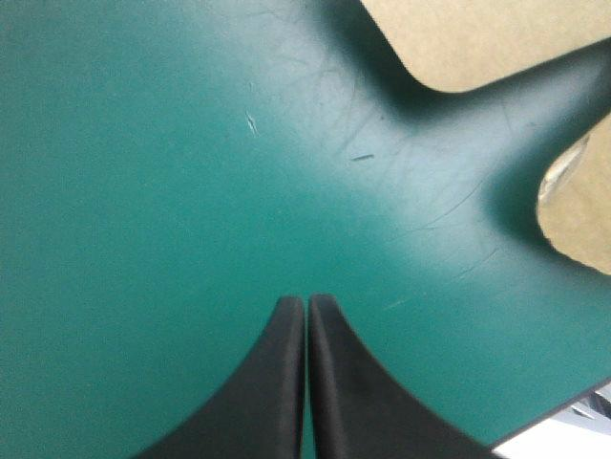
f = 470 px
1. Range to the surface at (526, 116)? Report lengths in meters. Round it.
approx. 0.20 meters
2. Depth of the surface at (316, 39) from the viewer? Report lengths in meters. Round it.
approx. 0.20 meters
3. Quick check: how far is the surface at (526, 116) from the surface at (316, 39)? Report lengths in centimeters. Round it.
approx. 9 centimeters
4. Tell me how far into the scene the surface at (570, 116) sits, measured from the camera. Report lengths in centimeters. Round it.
approx. 20 centimeters
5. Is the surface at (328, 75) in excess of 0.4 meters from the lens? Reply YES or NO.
NO
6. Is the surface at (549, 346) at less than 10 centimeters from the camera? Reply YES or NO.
NO
